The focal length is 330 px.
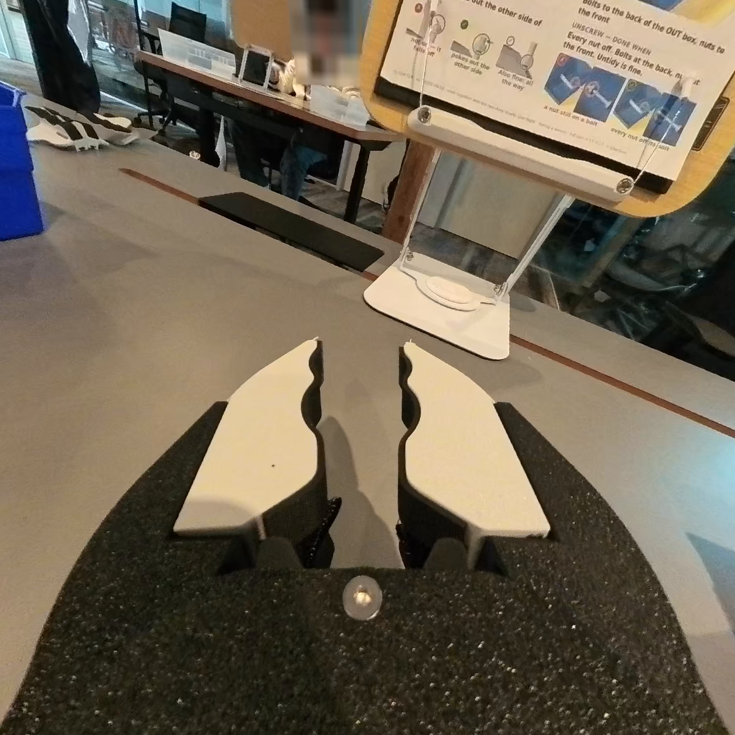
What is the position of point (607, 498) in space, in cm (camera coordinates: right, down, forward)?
(16.9, 9.3, 23.4)

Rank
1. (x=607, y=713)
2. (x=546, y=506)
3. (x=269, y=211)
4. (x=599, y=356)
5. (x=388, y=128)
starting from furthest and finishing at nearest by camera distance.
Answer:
1. (x=269, y=211)
2. (x=599, y=356)
3. (x=388, y=128)
4. (x=546, y=506)
5. (x=607, y=713)

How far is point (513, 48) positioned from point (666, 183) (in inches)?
7.15

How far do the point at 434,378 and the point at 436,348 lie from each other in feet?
0.75

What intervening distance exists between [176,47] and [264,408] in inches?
94.01

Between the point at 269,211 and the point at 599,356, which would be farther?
the point at 269,211

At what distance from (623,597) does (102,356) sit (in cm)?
26.2

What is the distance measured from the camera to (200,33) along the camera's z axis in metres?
3.28

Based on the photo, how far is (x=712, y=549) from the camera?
0.22m

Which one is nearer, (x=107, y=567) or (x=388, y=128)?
(x=107, y=567)

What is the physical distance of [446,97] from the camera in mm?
304

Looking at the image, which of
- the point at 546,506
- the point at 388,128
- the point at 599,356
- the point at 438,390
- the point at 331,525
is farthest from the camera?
the point at 599,356

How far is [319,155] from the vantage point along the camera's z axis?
208.1 centimetres

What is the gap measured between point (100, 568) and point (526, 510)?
77 mm

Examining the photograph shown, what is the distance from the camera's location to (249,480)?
70 millimetres

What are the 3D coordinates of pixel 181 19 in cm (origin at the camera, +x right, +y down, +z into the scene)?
(-185.3, -345.4, 329.2)

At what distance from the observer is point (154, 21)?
3592 mm

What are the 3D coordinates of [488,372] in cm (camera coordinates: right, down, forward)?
(11.6, 0.5, 31.8)

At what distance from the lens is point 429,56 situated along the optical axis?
0.979 feet

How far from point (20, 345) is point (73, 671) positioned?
0.23m

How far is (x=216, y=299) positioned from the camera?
0.937 ft

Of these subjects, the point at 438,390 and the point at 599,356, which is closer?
the point at 438,390

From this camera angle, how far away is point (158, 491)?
0.07m
